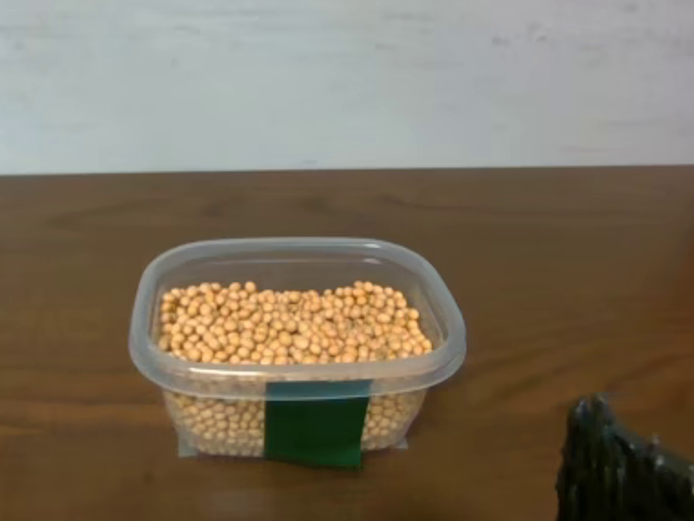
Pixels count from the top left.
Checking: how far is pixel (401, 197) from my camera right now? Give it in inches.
It's about 22.9in away.
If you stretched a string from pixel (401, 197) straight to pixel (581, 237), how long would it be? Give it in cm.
Looks like 15.8cm.
